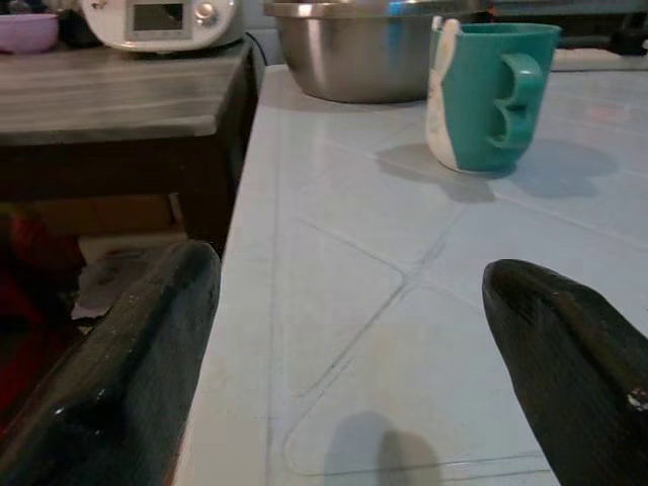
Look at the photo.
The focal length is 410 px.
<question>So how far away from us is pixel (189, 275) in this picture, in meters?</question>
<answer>Looks like 0.082 m.</answer>
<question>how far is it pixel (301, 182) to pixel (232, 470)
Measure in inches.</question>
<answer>~8.4 in</answer>
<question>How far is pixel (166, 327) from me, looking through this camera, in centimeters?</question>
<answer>It's 6.9 cm away.</answer>
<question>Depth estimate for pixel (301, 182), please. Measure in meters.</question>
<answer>Pixel (301, 182) sits about 0.309 m away.</answer>
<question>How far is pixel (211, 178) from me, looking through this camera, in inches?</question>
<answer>19.3 in.</answer>
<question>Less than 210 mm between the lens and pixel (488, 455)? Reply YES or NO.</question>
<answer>YES</answer>
